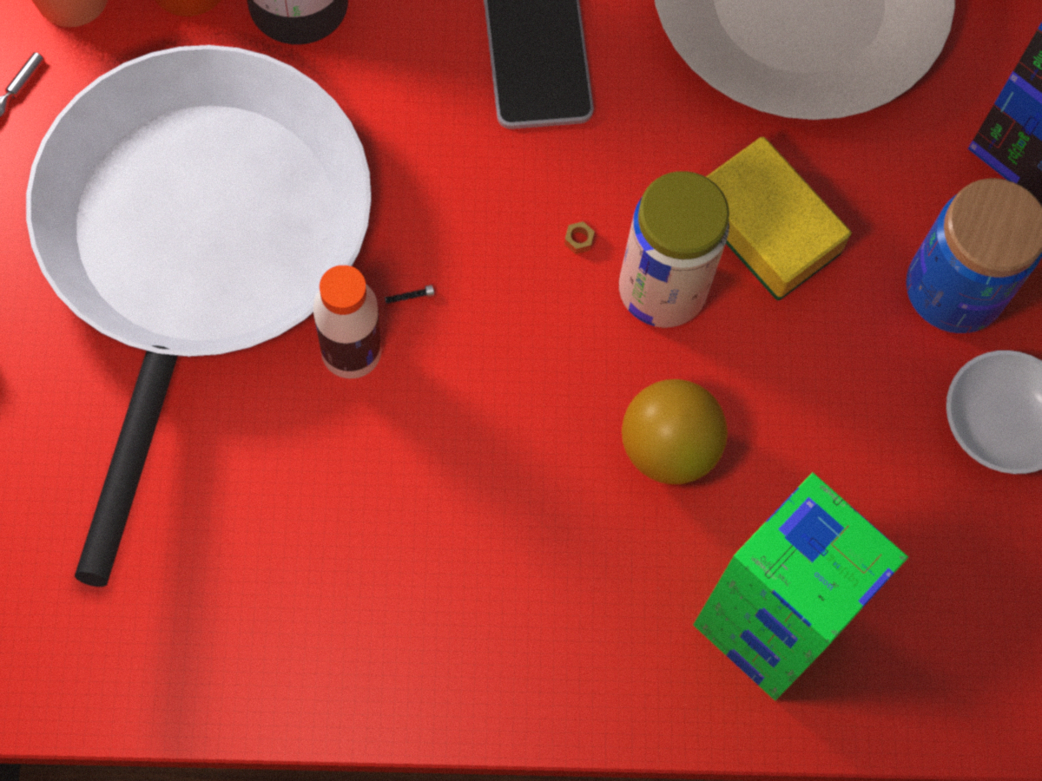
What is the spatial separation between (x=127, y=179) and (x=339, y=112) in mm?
164

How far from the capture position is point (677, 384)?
1236 millimetres

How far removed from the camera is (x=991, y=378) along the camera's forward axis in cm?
130.5

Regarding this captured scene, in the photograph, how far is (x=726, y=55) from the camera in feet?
4.534

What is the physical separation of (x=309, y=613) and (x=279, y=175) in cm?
32.5

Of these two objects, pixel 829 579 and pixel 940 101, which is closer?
pixel 829 579

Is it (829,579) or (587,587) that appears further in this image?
(587,587)

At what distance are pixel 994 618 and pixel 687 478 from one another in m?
0.233

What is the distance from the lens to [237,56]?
1.330m

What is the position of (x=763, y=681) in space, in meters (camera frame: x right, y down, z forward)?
(0.160, 0.192, 1.214)

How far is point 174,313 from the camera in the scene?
4.270ft

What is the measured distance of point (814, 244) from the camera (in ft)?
4.270

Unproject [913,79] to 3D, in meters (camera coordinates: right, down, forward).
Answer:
(0.292, -0.231, 1.366)

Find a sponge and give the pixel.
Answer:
[777,219]

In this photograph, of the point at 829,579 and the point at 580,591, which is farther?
the point at 580,591

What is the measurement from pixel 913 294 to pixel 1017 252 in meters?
0.108

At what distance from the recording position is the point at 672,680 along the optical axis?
123.1 cm

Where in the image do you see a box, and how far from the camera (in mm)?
(796, 586), 1060 mm

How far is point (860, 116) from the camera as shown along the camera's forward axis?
137.9cm
